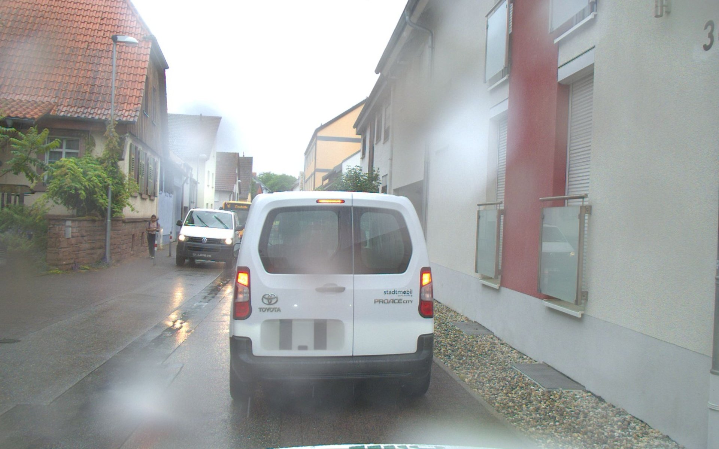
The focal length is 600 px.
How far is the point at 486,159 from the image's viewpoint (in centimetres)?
968

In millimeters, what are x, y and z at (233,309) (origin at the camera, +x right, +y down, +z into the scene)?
(-1078, 696, 4948)

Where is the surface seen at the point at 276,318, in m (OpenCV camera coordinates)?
(-0.71, 0.75, 4.85)

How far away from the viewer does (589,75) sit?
21.4 ft

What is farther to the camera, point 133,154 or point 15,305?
point 133,154

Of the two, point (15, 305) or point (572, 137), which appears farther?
point (15, 305)

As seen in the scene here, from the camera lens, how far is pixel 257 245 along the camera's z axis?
16.1 ft

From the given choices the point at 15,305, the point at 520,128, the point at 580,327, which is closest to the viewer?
the point at 580,327

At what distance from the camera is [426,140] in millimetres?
14586

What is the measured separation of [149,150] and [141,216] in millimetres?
3112

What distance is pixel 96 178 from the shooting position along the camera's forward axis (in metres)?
16.1

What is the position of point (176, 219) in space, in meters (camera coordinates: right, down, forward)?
(-12.85, -0.06, 41.22)

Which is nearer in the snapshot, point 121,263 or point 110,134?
point 110,134

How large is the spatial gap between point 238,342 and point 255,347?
0.14m

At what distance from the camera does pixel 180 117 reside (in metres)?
58.6

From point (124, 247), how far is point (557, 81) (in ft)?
51.9

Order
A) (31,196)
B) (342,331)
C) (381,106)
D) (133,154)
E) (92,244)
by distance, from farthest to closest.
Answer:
(381,106) > (133,154) > (31,196) > (92,244) > (342,331)

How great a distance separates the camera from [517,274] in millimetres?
8090

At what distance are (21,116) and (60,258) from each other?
453 cm

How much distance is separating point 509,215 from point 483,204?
1127 mm

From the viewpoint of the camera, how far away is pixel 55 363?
6.53 m

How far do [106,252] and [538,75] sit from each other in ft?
46.1

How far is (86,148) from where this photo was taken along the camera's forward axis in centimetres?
1860
